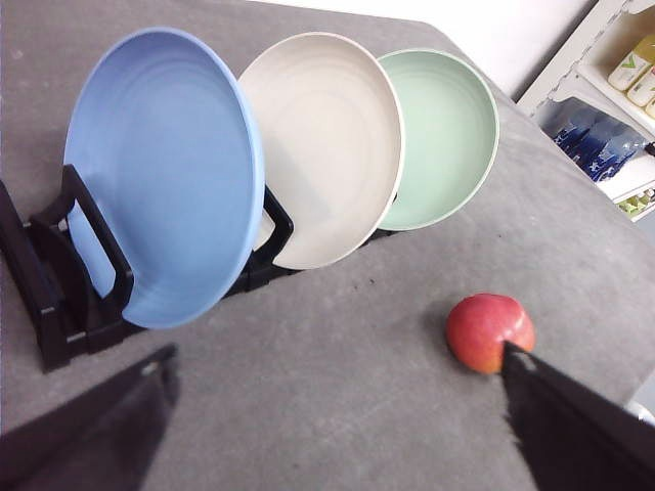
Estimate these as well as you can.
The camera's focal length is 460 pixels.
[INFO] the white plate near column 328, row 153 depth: 43 centimetres.
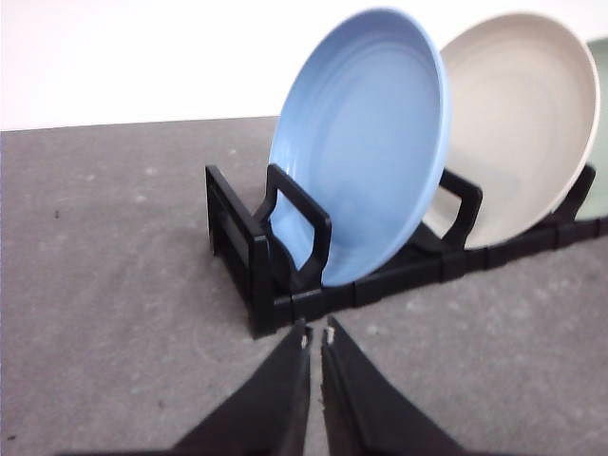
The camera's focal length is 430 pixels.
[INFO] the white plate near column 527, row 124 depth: 36 centimetres.
